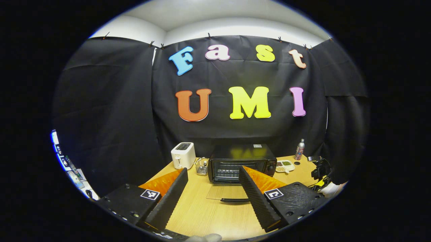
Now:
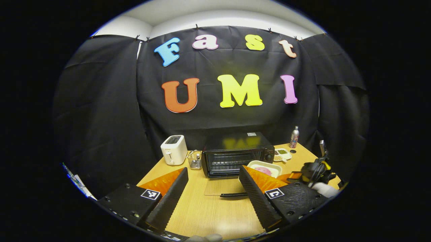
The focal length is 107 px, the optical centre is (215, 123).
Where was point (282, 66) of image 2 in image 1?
[292, 77]
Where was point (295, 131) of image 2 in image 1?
[301, 144]
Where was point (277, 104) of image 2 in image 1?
[286, 117]
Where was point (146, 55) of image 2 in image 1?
[161, 62]
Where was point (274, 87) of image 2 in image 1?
[283, 100]
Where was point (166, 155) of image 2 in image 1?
[175, 160]
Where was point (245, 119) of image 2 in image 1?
[253, 131]
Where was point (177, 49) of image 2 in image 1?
[190, 59]
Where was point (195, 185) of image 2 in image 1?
[199, 189]
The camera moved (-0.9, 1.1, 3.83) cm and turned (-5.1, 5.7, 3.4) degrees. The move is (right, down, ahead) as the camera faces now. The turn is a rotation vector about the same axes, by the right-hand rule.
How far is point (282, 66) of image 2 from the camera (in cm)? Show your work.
In image 1: (292, 77)
Lens distortion: too large to triangulate
Depth ≈ 68.2 cm
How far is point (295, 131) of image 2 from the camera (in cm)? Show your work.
In image 1: (301, 144)
Lens distortion: too large to triangulate
Depth ≈ 58.3 cm
